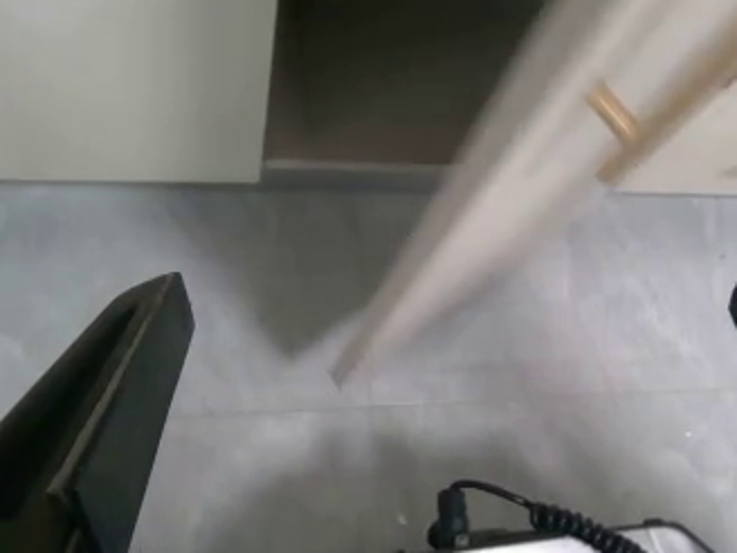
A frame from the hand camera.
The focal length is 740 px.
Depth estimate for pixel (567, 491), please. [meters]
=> 0.814 meters
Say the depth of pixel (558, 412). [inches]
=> 33.1 inches
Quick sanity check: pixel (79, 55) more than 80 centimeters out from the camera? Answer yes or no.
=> No
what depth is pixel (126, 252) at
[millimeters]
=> 804 millimeters
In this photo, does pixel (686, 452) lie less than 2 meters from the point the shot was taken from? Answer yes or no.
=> Yes
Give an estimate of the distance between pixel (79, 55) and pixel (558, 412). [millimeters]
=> 614 millimeters
